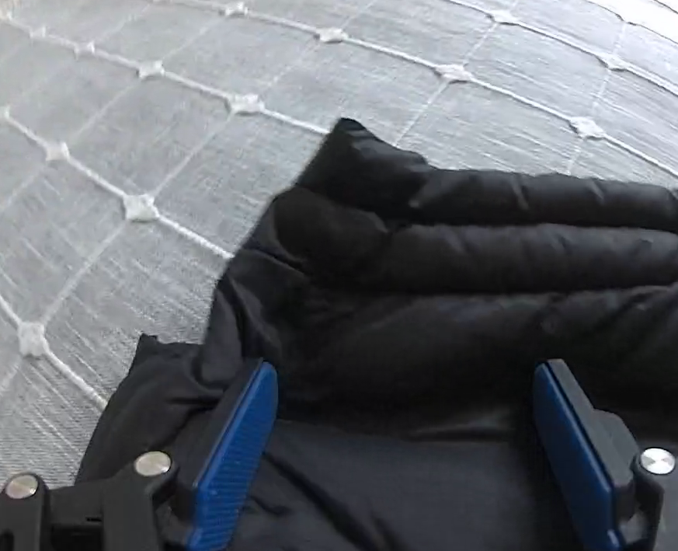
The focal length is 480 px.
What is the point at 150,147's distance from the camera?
184 mm

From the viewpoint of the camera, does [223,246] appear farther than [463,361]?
Yes

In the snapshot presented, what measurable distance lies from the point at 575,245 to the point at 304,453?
0.091m

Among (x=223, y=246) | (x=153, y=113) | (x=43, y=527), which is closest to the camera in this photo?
(x=43, y=527)

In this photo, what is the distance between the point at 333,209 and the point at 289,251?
0.017 m

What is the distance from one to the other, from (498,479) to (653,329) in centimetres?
5.7

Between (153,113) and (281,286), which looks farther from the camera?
(153,113)

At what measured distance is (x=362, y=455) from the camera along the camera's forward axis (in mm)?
117

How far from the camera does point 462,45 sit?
0.701 feet

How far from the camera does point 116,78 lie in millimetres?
212

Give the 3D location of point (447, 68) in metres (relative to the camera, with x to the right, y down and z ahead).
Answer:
(0.049, -0.096, 0.203)

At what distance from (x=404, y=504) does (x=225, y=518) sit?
0.145 feet

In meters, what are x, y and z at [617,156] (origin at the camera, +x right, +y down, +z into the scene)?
(0.117, -0.051, 0.173)

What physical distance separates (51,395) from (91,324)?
0.091ft

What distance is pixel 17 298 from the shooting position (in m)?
0.151

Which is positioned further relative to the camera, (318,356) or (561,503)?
(318,356)

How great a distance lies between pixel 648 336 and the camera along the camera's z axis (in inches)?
4.19

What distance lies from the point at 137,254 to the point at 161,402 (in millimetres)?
64

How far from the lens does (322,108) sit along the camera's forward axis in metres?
0.190

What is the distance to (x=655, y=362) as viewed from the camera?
0.105 meters

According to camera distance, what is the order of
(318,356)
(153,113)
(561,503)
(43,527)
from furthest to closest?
(153,113) > (318,356) > (561,503) > (43,527)

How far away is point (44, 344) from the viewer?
0.462 ft

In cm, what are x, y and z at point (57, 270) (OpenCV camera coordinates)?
(-10.6, -0.1, 15.6)
